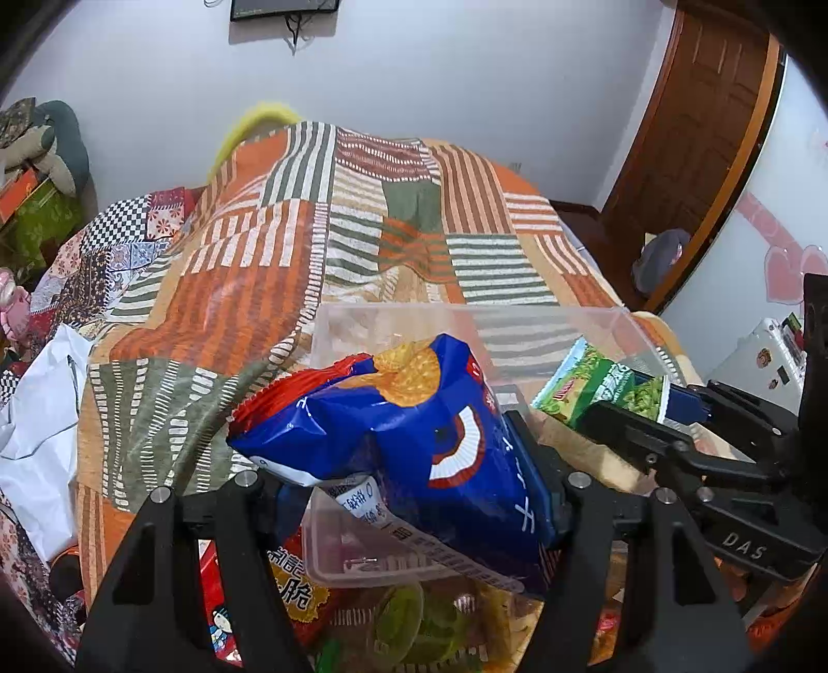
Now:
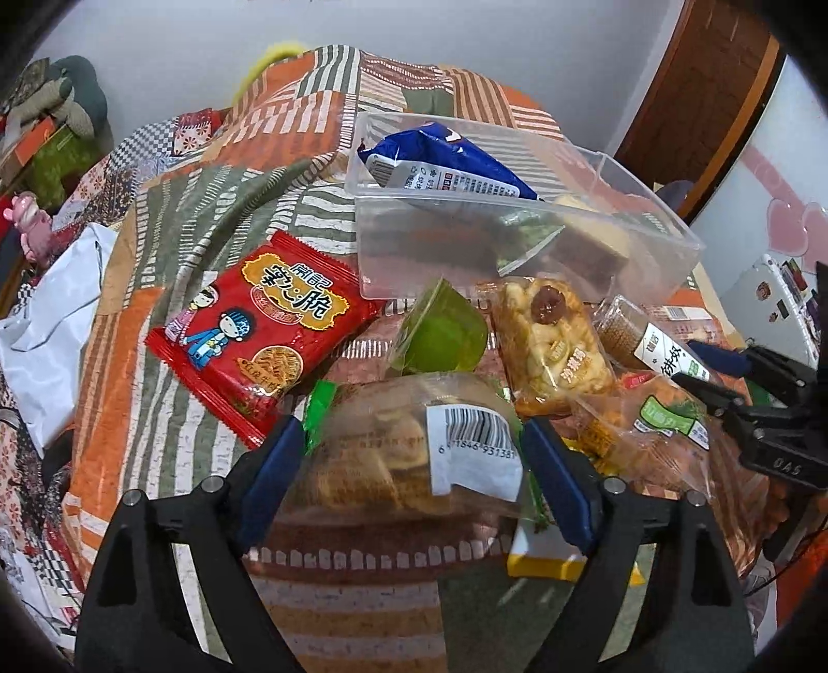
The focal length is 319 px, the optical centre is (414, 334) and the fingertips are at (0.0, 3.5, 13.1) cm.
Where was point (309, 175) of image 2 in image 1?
[268, 373]
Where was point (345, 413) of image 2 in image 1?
out of view
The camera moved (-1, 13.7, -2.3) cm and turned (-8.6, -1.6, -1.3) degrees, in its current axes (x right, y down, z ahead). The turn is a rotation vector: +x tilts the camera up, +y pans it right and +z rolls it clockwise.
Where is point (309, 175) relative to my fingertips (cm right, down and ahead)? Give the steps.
Same point in image 1: (268, 373)
Lens distortion: too large to triangulate
Depth ~ 24.8 cm
Right of the camera ~ -9.4 cm
Down from the camera ~ -14.2 cm
From the fingertips = (right, down, depth) - fingertips = (-9.4, -14.2, 24.8) - (0.0, 3.5, 13.1) = (-9.4, -17.7, 11.7) cm
Would the fingertips close on that exact spot? no
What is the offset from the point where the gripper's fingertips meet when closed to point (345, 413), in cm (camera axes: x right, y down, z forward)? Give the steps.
Same point in image 1: out of view, so can't triangulate
Depth ~ 11.1 cm
Right of the camera ~ -2.5 cm
Down from the camera ~ 2.9 cm
From the fingertips = (right, down, depth) - fingertips = (-2.5, 2.9, 11.1) - (0.0, 3.5, 13.1) = (-2.5, -0.6, -2.0) cm
Would the fingertips close on that exact spot? maybe
